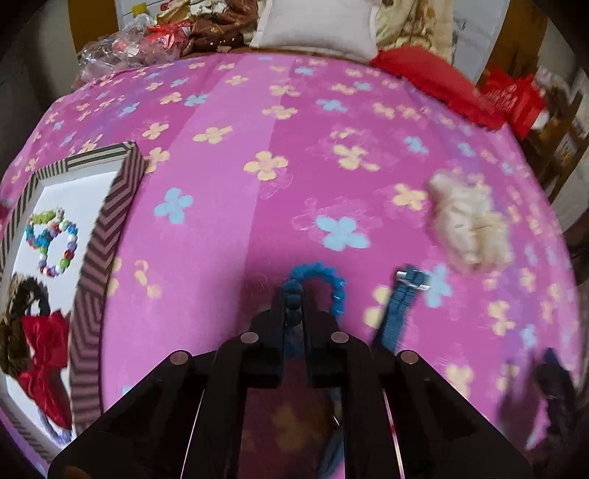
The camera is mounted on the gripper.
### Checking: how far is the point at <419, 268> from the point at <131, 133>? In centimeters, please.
37.9 cm

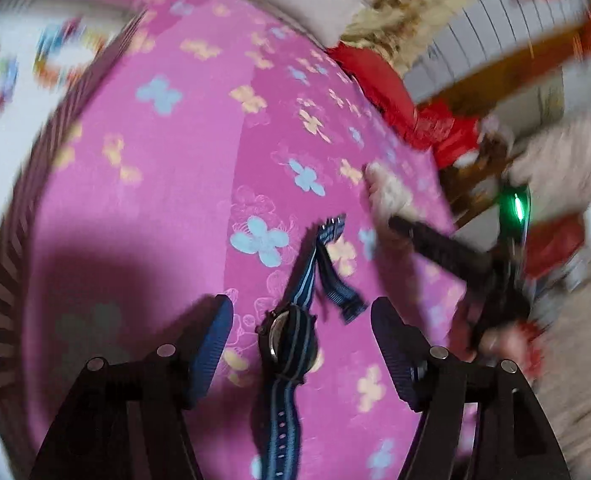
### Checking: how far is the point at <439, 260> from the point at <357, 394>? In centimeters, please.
13.2 cm

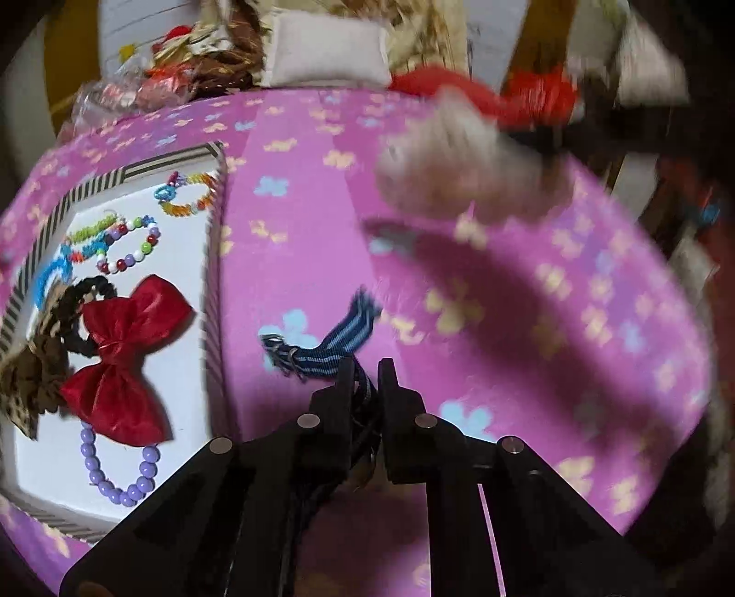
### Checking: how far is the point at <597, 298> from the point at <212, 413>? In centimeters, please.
34.4 cm

